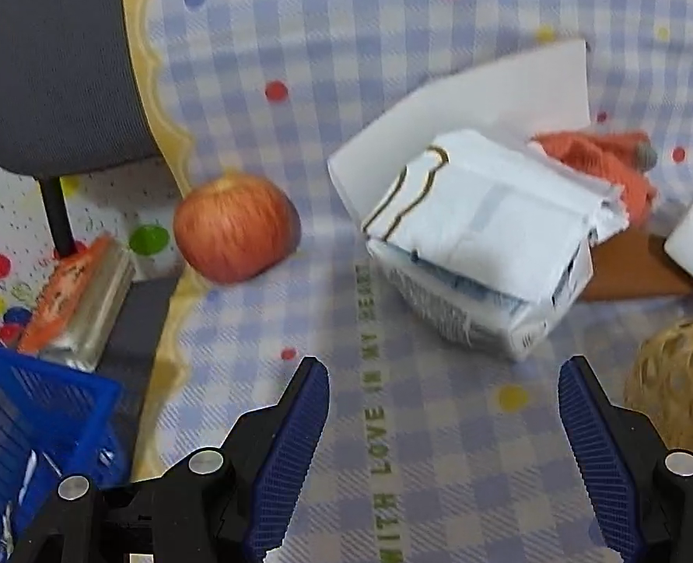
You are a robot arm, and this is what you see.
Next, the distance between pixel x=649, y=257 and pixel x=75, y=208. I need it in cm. around 54.6 cm
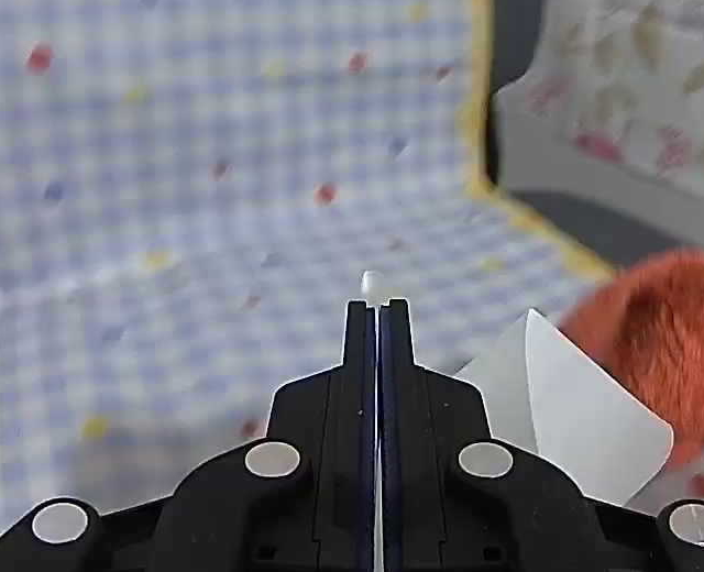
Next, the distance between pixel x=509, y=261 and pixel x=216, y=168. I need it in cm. around 23.6 cm
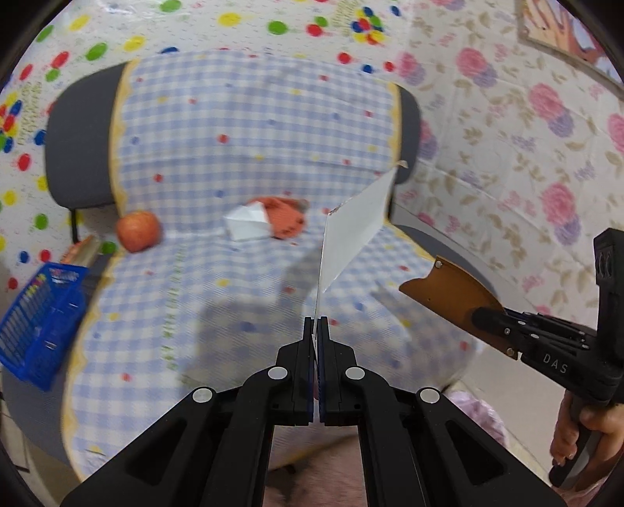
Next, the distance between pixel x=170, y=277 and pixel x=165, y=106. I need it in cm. around 28.2 cm
